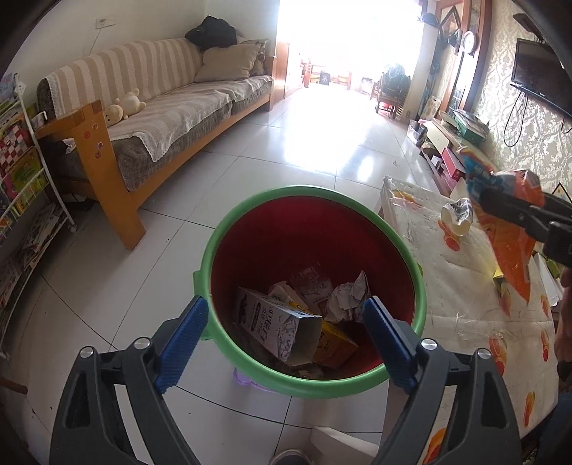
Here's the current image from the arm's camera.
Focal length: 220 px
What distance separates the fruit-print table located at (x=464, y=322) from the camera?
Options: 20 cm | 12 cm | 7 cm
20 cm

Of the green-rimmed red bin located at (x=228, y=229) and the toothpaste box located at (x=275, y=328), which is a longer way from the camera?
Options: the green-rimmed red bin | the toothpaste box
the green-rimmed red bin

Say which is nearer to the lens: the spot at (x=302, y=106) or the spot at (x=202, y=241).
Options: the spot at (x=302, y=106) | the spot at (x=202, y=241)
the spot at (x=202, y=241)

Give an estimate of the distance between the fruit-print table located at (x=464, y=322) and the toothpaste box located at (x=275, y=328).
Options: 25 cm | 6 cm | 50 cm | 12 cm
25 cm

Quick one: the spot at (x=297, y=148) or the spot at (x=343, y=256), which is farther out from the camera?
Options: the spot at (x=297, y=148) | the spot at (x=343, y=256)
the spot at (x=297, y=148)

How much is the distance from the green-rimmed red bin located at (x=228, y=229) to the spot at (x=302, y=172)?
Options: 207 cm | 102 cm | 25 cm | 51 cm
102 cm

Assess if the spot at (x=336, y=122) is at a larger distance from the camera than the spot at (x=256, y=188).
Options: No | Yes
Yes

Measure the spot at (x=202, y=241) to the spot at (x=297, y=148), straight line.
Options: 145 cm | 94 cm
94 cm

